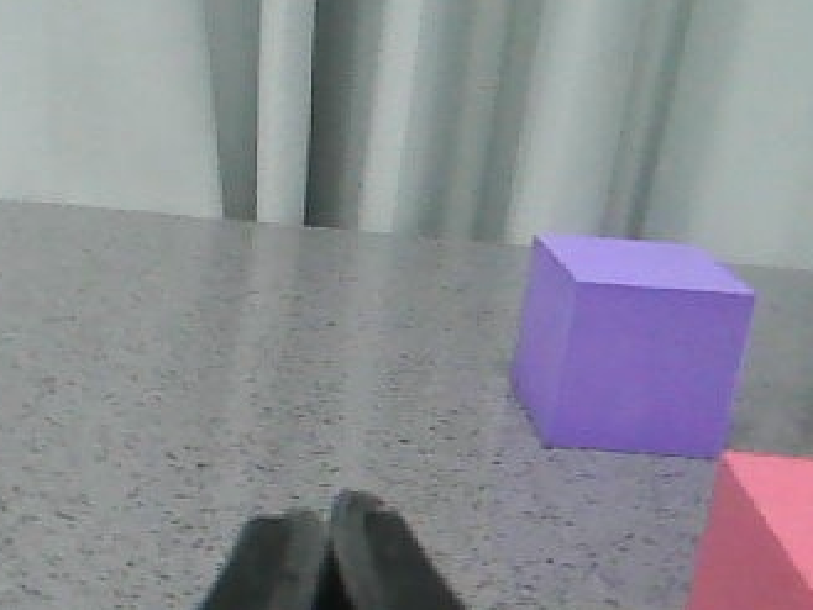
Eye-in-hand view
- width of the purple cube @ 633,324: 7.9 cm
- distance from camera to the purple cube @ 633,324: 39.9 cm
